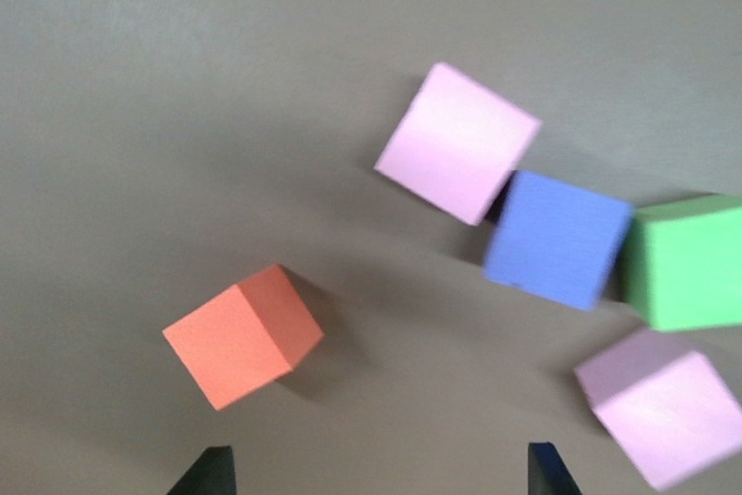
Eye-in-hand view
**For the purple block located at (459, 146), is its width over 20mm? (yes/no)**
yes

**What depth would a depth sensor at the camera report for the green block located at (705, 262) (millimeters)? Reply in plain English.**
Estimated at 249mm.

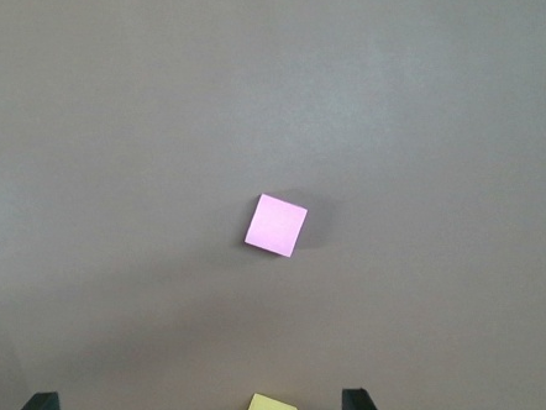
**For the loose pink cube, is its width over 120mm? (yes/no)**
no

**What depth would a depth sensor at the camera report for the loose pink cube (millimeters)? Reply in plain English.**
Estimated at 584mm.

